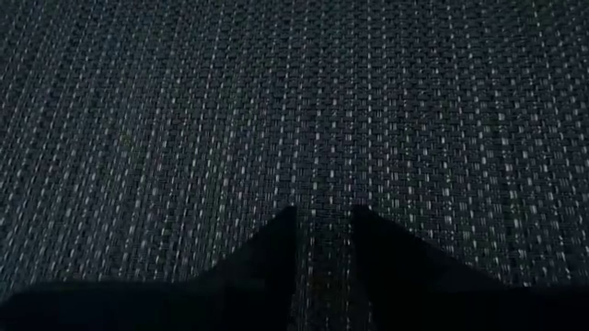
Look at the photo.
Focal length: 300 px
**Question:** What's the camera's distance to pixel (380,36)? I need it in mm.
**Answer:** approximately 136 mm

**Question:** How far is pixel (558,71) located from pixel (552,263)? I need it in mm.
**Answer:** approximately 80 mm

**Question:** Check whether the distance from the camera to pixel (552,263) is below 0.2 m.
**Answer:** yes

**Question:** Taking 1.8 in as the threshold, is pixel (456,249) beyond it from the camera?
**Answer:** yes

